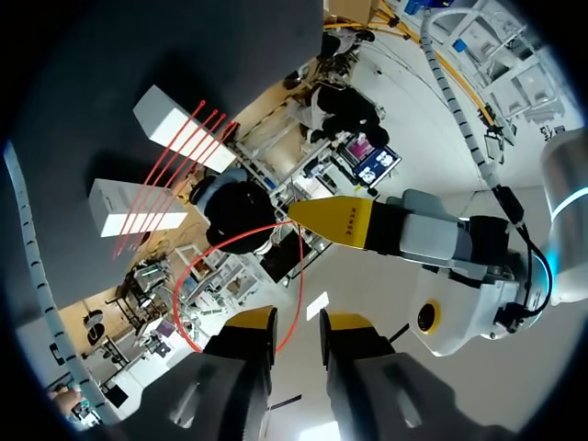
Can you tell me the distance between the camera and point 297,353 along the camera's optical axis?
8.807 ft

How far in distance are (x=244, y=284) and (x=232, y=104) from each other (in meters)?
4.815

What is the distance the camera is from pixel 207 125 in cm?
41.5

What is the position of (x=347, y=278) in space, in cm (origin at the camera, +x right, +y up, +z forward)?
(98.9, -109.9, 376.5)

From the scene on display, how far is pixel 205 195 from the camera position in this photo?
4.830 ft

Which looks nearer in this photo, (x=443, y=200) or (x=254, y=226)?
(x=254, y=226)

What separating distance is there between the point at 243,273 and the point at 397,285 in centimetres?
364.9

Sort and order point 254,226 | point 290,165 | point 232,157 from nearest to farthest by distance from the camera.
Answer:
point 232,157
point 254,226
point 290,165

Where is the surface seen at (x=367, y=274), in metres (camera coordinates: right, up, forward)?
(1.234, -0.885, 3.255)

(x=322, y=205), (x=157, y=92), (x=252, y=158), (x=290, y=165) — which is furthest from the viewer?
(x=290, y=165)

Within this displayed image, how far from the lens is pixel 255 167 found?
7.683 feet

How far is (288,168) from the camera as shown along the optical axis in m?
4.546

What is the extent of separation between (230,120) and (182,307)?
2.843 m

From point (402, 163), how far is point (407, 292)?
2.722 meters

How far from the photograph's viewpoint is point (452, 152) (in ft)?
6.439

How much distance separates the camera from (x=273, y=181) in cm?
195.5

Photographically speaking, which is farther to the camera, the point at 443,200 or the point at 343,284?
the point at 343,284

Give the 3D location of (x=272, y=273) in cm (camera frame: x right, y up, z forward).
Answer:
(-32.4, -58.5, 228.2)

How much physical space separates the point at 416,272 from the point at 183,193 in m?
3.000

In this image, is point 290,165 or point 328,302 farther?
point 290,165

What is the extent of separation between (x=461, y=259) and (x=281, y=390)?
3044 mm

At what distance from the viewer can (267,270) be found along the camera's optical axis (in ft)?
7.575

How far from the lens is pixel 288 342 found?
3248 millimetres
